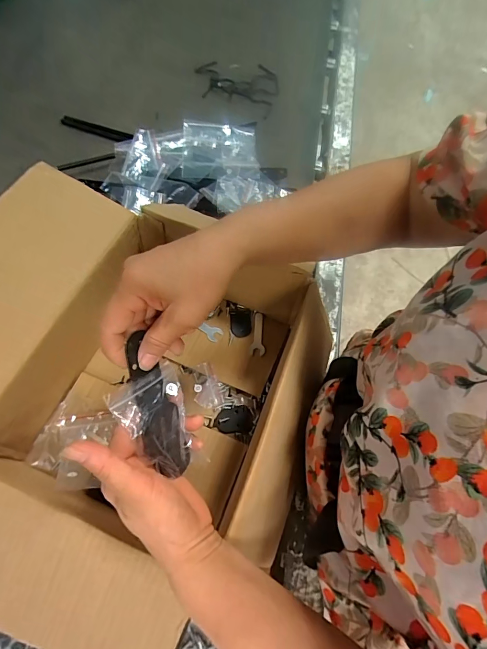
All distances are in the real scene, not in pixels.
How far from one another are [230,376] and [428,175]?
1.029 ft

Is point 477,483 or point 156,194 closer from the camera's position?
point 477,483

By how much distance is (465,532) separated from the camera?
16.6cm

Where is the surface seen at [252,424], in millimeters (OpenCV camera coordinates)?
(12, 127, 446)

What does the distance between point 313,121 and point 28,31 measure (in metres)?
0.75

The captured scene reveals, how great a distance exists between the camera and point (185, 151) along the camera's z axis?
2.213ft

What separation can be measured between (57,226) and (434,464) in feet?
1.37

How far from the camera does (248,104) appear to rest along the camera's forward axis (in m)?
0.78

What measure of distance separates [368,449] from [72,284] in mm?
335

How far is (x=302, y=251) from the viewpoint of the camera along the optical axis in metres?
0.29

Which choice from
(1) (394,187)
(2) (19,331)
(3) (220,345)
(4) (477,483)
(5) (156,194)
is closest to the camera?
(4) (477,483)

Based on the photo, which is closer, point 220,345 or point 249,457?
point 249,457

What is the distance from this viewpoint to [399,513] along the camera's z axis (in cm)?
20.0

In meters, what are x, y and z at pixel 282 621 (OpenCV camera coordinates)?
(0.027, 0.201, 0.237)

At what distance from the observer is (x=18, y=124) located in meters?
0.67

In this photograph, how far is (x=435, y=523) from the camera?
178mm

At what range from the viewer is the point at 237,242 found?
0.838 feet

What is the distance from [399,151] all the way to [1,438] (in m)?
2.86

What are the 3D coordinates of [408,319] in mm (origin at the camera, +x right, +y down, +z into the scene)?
(119, -4, 252)

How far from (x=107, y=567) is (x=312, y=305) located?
0.31 m

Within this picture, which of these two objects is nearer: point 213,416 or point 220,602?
point 220,602

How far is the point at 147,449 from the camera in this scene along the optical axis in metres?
0.29

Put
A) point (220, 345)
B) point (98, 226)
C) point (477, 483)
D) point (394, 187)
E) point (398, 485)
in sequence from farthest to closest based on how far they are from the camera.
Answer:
point (220, 345) → point (98, 226) → point (394, 187) → point (398, 485) → point (477, 483)
